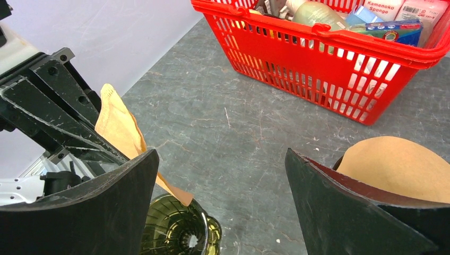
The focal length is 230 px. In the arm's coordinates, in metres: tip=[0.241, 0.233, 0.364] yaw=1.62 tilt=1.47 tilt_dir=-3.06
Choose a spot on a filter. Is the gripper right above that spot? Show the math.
Filter: pixel (119, 127)
Going straight down, the gripper lands at: (273, 234)
Error right in the picture ≈ -0.065 m
Error up in the picture ≈ 0.019 m
Picture right, in the arm's axes = (cos(yaw), sin(yaw)) = (cos(1.62), sin(1.62)) = (-0.049, 0.999)
Picture up, in the arm's axes = (-sin(yaw), cos(yaw)) = (-0.999, -0.049)
Move = error right · picture right + error up · picture up = -0.065 · (-0.049, 0.999) + 0.019 · (-0.999, -0.049) = (-0.016, -0.066) m
New position = tip + move = (0.241, 0.233) + (-0.016, -0.066) = (0.225, 0.167) m
Distance to move = √((-0.016)² + (-0.066)²) = 0.068 m
Lined up (within 0.02 m)? 0.068 ≥ 0.02, so no
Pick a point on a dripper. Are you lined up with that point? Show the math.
Dripper: pixel (175, 228)
Going straight down, the gripper lands at: (273, 234)
Error right in the picture ≈ -0.131 m
Error up in the picture ≈ -0.007 m (as if seen from straight overhead; perspective puts the point's pixel above the landing spot)
Picture right, in the arm's axes = (cos(yaw), sin(yaw)) = (cos(1.62), sin(1.62)) = (-0.049, 0.999)
Picture up, in the arm's axes = (-sin(yaw), cos(yaw)) = (-0.999, -0.049)
Move = error right · picture right + error up · picture up = -0.131 · (-0.049, 0.999) + (-0.007) · (-0.999, -0.049) = (0.013, -0.131) m
New position = tip + move = (0.241, 0.233) + (0.013, -0.131) = (0.254, 0.102) m
Distance to move = √(0.013² + (-0.131)²) = 0.132 m
Lined up (within 0.02 m)? 0.132 ≥ 0.02, so no
